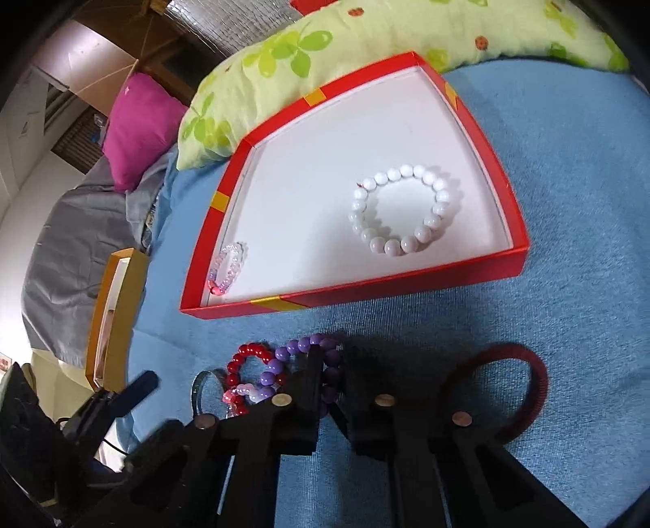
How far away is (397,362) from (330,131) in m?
0.23

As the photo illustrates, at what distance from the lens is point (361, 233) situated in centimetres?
15.1

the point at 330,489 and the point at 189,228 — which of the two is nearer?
the point at 330,489

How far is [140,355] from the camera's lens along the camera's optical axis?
0.34 meters

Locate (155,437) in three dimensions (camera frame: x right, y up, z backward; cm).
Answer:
(-10.3, -9.0, -10.1)

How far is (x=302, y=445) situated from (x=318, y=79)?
358 mm

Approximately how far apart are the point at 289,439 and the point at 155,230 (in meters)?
0.63

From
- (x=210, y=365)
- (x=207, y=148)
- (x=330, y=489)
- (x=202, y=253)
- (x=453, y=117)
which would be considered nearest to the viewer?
(x=330, y=489)

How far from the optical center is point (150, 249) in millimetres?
498

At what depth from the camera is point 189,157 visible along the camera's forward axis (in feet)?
1.17

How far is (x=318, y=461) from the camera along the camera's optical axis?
120 mm

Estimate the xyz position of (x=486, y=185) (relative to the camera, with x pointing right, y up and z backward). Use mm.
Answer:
(94, 61, -119)

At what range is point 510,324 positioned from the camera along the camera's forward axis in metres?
0.09

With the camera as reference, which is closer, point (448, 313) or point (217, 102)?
point (448, 313)

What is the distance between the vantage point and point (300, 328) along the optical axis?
0.527ft

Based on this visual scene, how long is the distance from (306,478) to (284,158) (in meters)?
0.30

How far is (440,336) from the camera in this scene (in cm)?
11.2

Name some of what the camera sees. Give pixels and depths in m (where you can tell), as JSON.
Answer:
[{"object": "dark red band", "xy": [536, 385]}, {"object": "pink-clear bracelet", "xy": [228, 276]}, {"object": "purple bracelet", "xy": [280, 358]}, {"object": "yellow box", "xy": [118, 317], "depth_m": 0.398}, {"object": "red box", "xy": [365, 288], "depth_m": 0.122}, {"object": "white bead bracelet", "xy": [406, 243]}]
